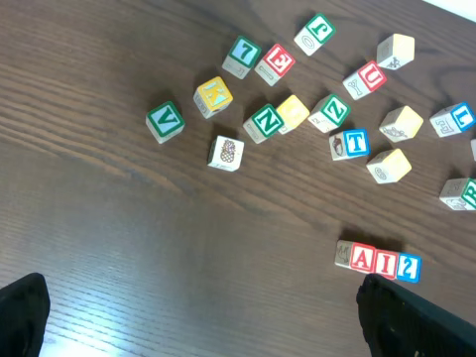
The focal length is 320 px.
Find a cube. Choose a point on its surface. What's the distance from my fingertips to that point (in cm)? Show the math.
Where the fingertips would meet: at (196, 292), depth ~ 9.5 cm
Cube: at (212, 95), depth ~ 34.7 cm
Forward = object depth - fingertip depth = 34.7 - 9.5 = 25.2 cm
Right of the fingertips ~ 1.4 cm
Down from the fingertips ~ -12.3 cm
Total distance = sqrt(forward**2 + right**2 + down**2) = sqrt(25.2**2 + 1.4**2 + (-12.3)**2) = 28.1 cm
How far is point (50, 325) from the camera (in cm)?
32.5
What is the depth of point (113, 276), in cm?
34.0
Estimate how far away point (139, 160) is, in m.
0.357
